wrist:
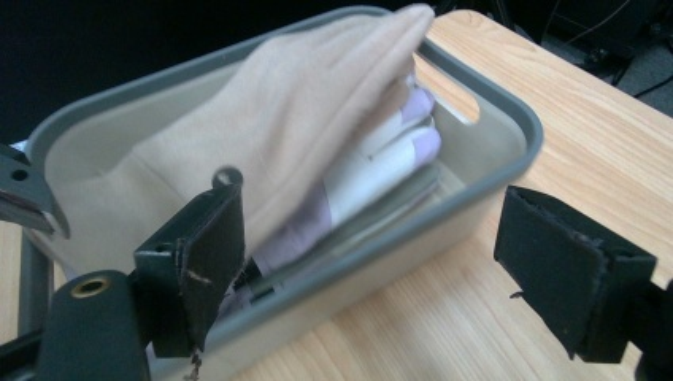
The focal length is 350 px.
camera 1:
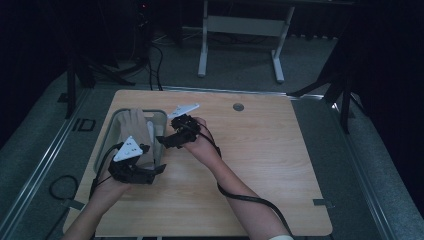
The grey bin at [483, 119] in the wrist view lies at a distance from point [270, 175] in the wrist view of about 14 centimetres.
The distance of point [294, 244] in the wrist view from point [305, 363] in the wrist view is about 8 centimetres.
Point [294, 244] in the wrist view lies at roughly 19 centimetres from the camera.
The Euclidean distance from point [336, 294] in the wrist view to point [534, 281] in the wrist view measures 12 centimetres.
